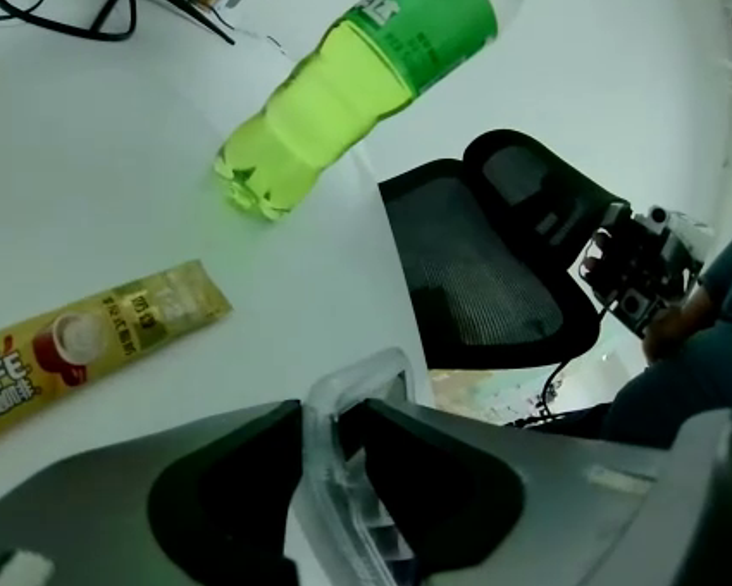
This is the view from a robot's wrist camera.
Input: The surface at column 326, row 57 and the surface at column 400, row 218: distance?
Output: Somewhere around 43.6 centimetres.
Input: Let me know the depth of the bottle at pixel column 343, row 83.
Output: 10.3 centimetres.
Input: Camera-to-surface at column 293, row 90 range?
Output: Its depth is about 10.7 centimetres.
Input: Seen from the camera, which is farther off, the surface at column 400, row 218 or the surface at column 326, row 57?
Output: The surface at column 400, row 218, it's more distant.
